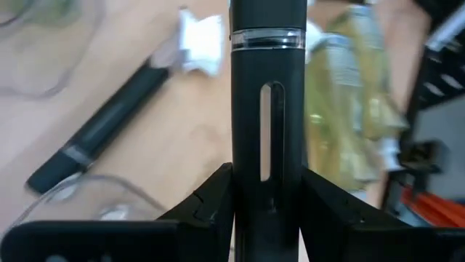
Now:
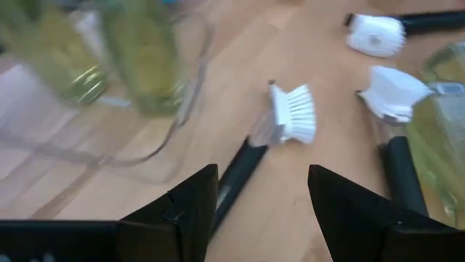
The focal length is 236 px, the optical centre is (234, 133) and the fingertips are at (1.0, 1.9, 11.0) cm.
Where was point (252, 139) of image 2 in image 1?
[154, 60]
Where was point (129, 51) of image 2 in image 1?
out of view
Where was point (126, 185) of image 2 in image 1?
out of view
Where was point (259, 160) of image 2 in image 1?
[160, 84]
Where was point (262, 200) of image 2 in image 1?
[160, 125]
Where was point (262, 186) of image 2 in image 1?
[161, 112]
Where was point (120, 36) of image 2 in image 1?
out of view
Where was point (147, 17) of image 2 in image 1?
out of view
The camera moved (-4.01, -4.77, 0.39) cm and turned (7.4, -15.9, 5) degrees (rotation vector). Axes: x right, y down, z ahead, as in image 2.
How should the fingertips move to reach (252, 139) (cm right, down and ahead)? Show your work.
Match in image 1: (154, 60)
Lens distortion: small
Corrected for the turn = (154, 60) rotated by (-7.4, 15.9, -5) degrees = (219, 99)
Shift in y = 99 - 139 = -40 px
Pixels from centre = 99 - 133 = -34 px
Depth = (focal length × move down - pixels from centre × move ahead) / shift = (236 × (-4.77) - (-34) × 0.39) / (-40) = (-1125.72 - (-13.26)) / (-40) = -1112.46 / (-40) = 27.8 cm
Right of the camera = (x - centre x) × depth / focal length = (252 - 234) × 27.8 / 236 = 2.1 cm
Down from the camera = (y - centre y) × depth / focal length = (139 - 133) × 27.8 / 236 = 0.7 cm
Offset = (right, down, depth) - fingertips = (2.1, 0.7, 27.8) - (1.0, 1.9, 11.0) = (1.1, -1.2, 16.8) cm
Between the fingers? no
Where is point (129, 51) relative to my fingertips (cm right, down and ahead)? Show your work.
Match in image 1: out of view, so can't triangulate
Estimated depth ≈ 21.9 cm
Right of the camera = (x - centre x) × depth / focal length = (129 - 234) × 21.9 / 236 = -9.7 cm
Down from the camera = (y - centre y) × depth / focal length = (51 - 133) × 21.9 / 236 = -7.6 cm
Offset = (right, down, depth) - fingertips = (-9.7, -7.6, 21.9) - (1.0, 1.9, 11.0) = (-10.7, -9.5, 10.9) cm
Between the fingers? no
